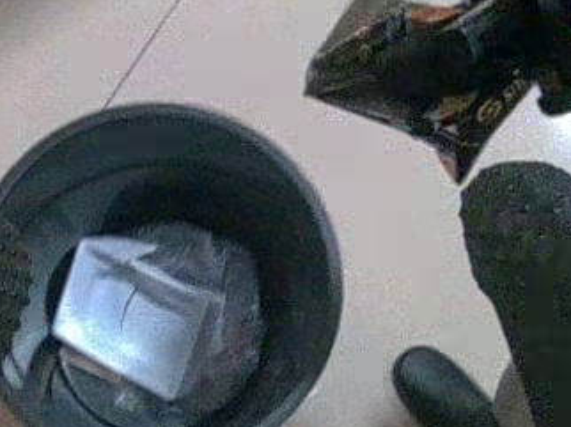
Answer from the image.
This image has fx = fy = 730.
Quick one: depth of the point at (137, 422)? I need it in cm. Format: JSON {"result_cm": 63.7}
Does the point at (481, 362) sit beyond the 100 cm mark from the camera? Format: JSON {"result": false}
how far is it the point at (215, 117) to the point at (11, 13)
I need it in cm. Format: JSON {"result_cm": 39.1}
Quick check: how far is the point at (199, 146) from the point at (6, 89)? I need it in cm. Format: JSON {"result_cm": 31.5}
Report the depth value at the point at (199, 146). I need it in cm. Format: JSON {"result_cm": 55.4}
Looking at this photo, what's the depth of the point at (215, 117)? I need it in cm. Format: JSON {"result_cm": 52.1}
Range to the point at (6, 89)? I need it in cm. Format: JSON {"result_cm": 74.7}
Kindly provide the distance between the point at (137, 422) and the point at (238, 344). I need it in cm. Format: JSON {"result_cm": 11.5}
